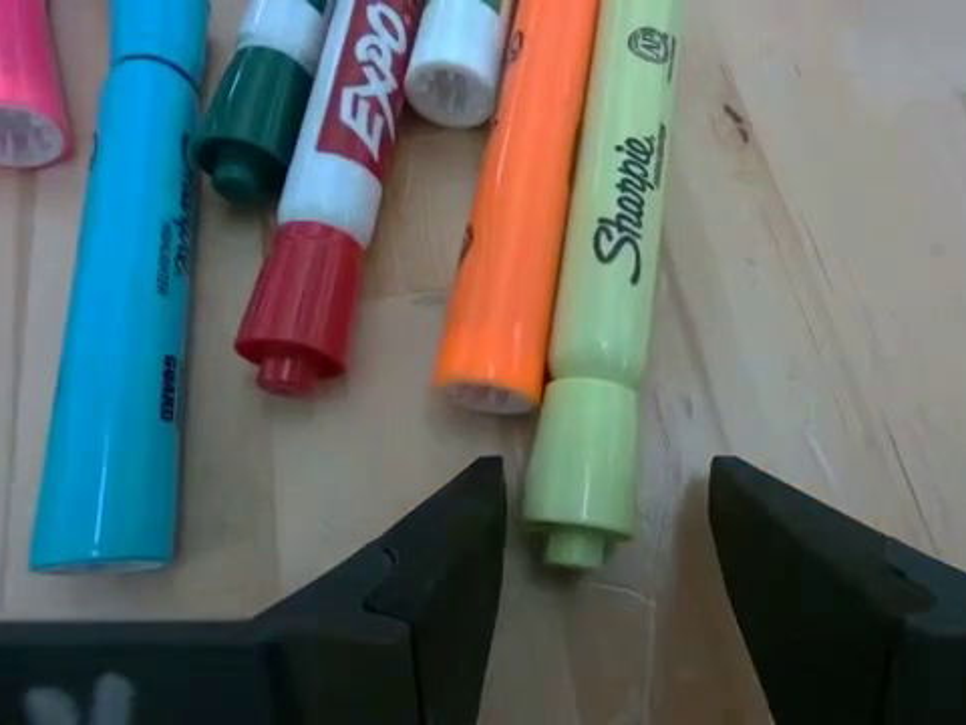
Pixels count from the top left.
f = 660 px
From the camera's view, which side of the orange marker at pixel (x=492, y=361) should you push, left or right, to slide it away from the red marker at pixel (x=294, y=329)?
left
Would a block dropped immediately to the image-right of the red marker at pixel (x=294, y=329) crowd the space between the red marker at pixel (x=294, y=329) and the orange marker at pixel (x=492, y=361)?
yes
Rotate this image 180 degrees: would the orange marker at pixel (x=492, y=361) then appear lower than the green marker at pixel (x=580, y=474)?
yes
